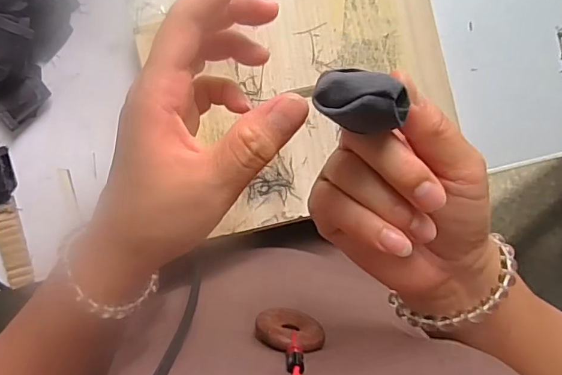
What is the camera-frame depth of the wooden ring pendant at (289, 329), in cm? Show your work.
Edge pixels: (254, 332), (324, 332)
Physical span parallel to the image plane ≈ 3.8 cm
Span in pixels = 324 − 254 = 70 px
Focal length ≈ 470 px
Depth = focal length × physical span ÷ span in pixels = 470 × 3.8 ÷ 70 = 25.5 cm
